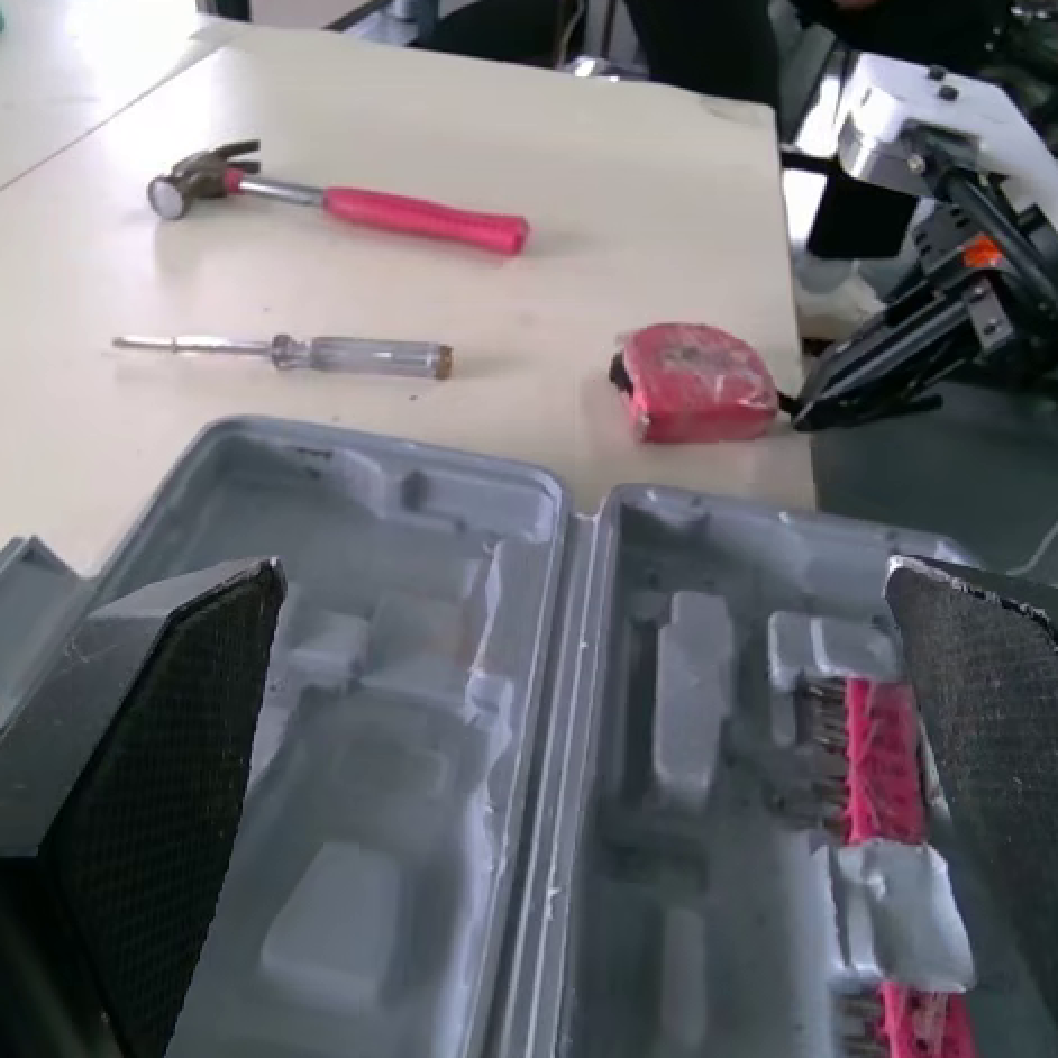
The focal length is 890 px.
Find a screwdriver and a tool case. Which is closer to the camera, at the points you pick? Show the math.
Screwdriver: at (331, 351), depth ≈ 34.2 cm
Tool case: at (520, 816), depth ≈ 19.2 cm
Comparison: 19.2 < 34.2
Closer to the camera: tool case
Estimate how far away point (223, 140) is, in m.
0.493
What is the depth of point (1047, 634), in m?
0.074
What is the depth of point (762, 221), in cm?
49.8
